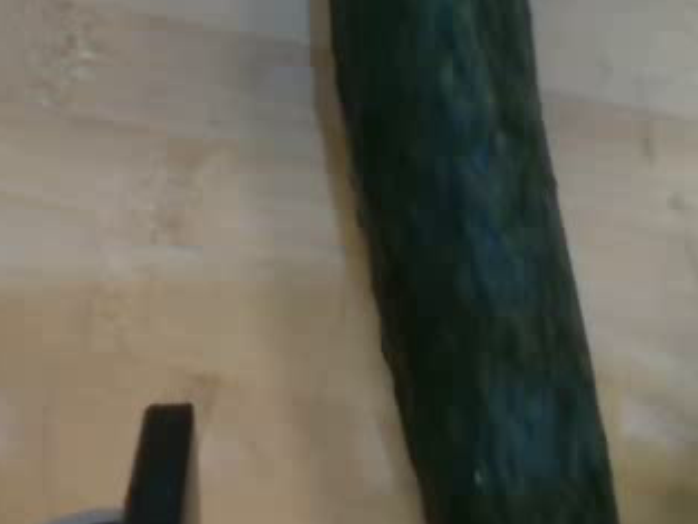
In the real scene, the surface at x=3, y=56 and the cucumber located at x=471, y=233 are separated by 12 cm, point to point.
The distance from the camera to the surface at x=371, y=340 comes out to 29 cm.
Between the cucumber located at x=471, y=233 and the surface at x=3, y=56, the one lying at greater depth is the surface at x=3, y=56.
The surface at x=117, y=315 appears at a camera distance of 29 cm.
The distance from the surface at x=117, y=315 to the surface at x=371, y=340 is 6 cm.
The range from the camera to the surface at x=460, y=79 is 25 cm.
